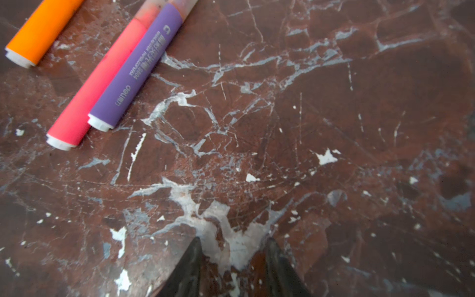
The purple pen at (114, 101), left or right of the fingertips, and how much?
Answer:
Roughly 7.6 centimetres left.
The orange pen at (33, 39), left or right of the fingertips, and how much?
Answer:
Roughly 14.8 centimetres left.
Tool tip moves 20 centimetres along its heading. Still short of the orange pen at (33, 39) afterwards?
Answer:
No
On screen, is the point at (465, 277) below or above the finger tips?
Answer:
The point at (465, 277) appears below the finger tips in the 2D image.
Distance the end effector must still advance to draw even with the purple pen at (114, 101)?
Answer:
5.2 centimetres from the fingertips.
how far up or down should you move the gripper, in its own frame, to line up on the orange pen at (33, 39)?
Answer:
Go 10.1 centimetres up.
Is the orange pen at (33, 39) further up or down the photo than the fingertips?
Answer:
In the photo, the orange pen at (33, 39) appears further up.
